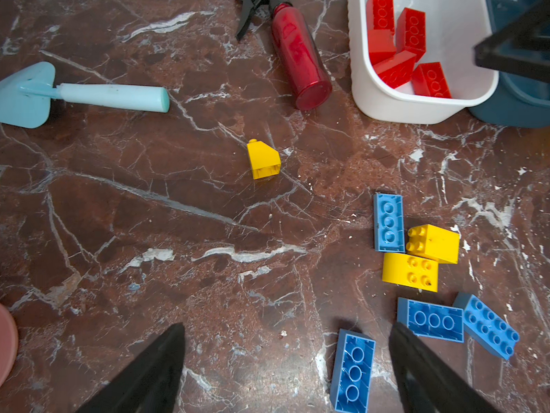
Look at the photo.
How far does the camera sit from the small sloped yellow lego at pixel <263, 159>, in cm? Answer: 25.1cm
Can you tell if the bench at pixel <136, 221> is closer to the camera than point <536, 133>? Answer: yes
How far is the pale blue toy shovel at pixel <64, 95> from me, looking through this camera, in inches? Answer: 10.1in
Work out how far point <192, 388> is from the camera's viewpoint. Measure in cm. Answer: 23.4cm
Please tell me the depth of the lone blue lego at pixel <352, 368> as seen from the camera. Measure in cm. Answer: 23.0cm
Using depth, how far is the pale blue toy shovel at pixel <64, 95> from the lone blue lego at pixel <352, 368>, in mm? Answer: 401mm
